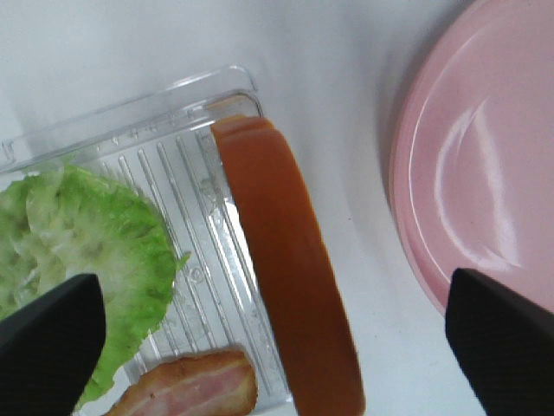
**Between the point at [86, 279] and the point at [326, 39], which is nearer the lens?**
The point at [86, 279]

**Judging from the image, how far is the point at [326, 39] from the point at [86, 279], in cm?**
17.3 cm

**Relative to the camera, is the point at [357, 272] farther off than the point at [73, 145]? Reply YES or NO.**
YES

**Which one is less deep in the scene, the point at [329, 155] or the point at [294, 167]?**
The point at [294, 167]

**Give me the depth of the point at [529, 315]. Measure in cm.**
9.2 cm

